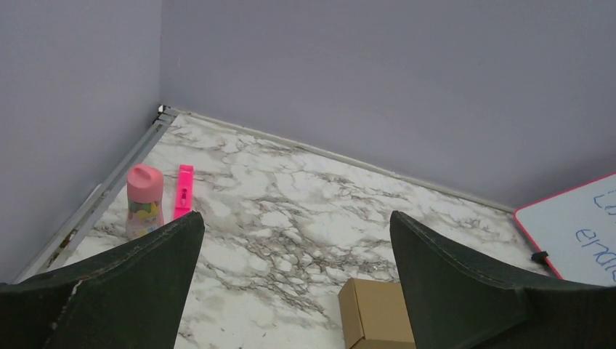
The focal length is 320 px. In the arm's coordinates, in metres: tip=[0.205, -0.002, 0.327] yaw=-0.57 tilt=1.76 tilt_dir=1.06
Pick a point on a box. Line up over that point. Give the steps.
Box: at (373, 307)
Going straight down, the gripper lands: below the picture
Gap right in the picture ≈ 0.191 m
Gap up in the picture ≈ 0.127 m
Picture right, in the arm's axes = (cos(yaw), sin(yaw)) = (cos(-0.57), sin(-0.57)) = (0.842, -0.540)
Picture up, in the arm's axes = (-sin(yaw), cos(yaw)) = (0.540, 0.842)
Move = gap right * picture right + gap up * picture up = 0.191 * (0.842, -0.540) + 0.127 * (0.540, 0.842) = (0.229, 0.004) m
New position = tip + move = (0.205, -0.002) + (0.229, 0.004) = (0.434, 0.002) m
Distance to move = sqrt(0.229^2 + 0.004^2) = 0.229 m
Lined up before the move (within 0.02 m)? 0.229 >= 0.02, so no
